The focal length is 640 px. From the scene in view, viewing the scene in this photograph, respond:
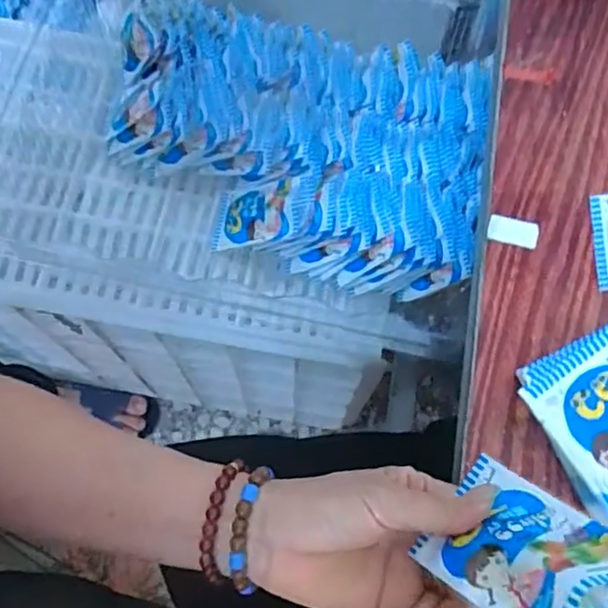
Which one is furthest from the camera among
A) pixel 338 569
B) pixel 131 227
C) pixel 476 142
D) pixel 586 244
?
pixel 131 227

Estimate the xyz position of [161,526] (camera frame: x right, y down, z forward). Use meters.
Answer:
(-0.072, 0.113, 0.320)

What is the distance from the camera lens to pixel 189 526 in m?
0.317

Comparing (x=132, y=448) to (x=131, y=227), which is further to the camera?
(x=131, y=227)

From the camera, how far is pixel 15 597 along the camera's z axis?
0.340 metres

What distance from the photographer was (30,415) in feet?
1.113

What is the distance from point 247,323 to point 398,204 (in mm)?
183

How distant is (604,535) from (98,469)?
9.67 inches

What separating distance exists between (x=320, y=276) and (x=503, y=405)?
276 millimetres

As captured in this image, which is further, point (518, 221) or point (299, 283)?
point (299, 283)

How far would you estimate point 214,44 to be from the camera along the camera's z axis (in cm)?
65.2

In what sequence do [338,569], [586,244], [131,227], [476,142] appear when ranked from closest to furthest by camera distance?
[338,569] < [586,244] < [476,142] < [131,227]

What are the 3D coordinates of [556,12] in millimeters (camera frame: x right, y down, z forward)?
(183, -210, 481)

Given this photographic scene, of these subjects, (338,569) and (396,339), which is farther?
(396,339)

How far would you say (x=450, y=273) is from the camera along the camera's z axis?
0.576 m

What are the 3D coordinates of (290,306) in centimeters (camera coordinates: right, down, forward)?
(-1.3, 0.4, 63.1)

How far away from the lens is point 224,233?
64.3 cm

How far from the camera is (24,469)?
333 mm

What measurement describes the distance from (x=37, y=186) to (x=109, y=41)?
0.632 feet

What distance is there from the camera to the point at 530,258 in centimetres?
41.5

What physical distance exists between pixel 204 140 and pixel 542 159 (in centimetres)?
33.5

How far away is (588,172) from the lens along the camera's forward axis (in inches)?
17.28

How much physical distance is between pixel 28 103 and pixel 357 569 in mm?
616
